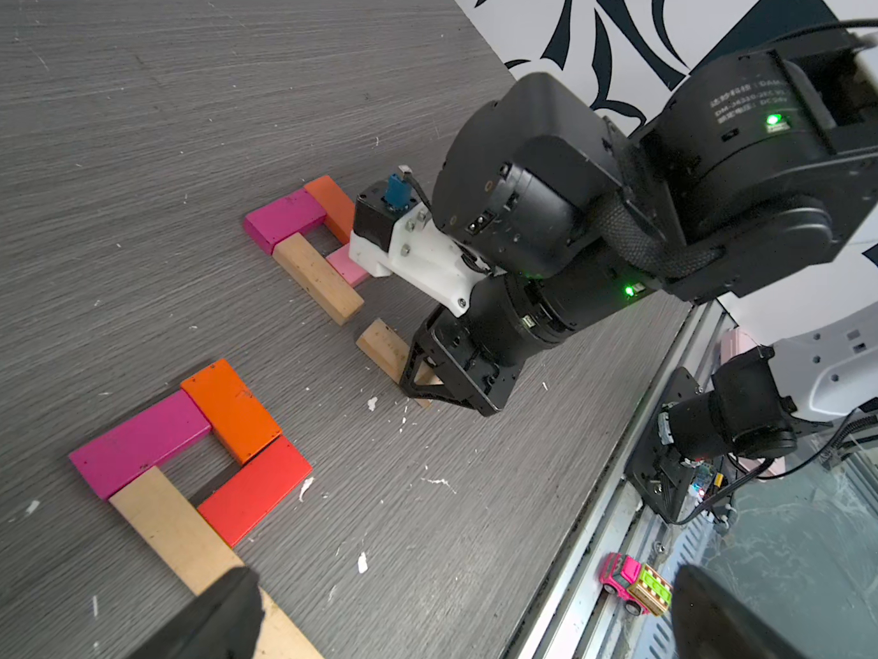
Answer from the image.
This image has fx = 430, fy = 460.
> I need the distance between the fingertips and the dark pink block located at x=143, y=441. Give it in cm. Just the number.
23
> On which side, left or right, of the fingers is the orange block located at x=246, y=428?
left
> Tell me how much farther the gripper must advance to line up with the orange block located at x=246, y=428. Give it in cm. Just the number.
16
